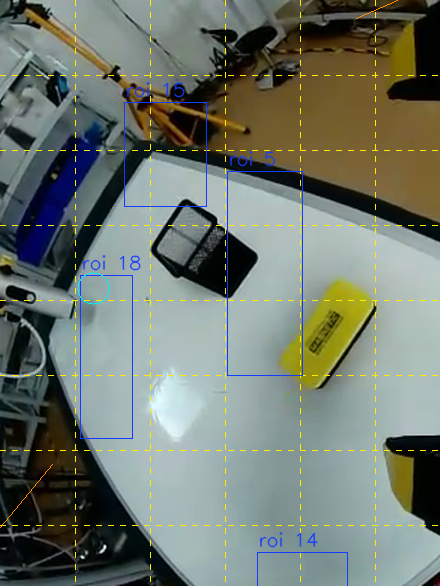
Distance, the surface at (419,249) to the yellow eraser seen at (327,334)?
Straight line: 13.6 cm.
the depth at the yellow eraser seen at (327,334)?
That's 27.6 cm.
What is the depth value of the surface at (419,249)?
It's 26.0 cm away.
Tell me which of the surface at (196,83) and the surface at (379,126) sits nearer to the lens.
Going with the surface at (379,126).
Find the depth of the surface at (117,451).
It's roughly 45.5 cm from the lens.
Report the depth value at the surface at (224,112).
Estimated at 192.5 cm.
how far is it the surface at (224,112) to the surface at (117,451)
The distance is about 218.4 cm.
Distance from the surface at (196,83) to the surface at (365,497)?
They're about 291.1 cm apart.
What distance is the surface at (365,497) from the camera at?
It's about 22.3 cm away.
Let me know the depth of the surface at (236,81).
Close to 201.4 cm.
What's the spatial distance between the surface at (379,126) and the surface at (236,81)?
Approximately 144.2 cm.
